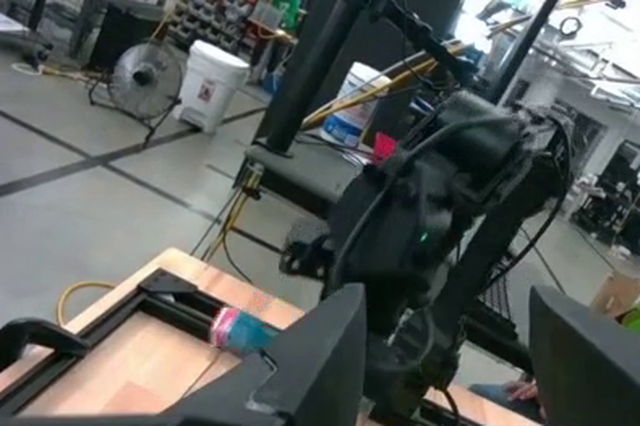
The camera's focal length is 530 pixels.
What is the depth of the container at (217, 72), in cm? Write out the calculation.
True size ≈ 56.7 cm
Edges: (188, 122), (224, 51)
Apparent size = sqrt((224 - 188)^2 + (122 - 51)^2) = 80 px
Depth = focal length * true size / apparent size = 530 * 56.7 / 80 = 375.6 cm
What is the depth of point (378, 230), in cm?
34.6
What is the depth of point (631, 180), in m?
5.017
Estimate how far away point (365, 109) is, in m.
1.356
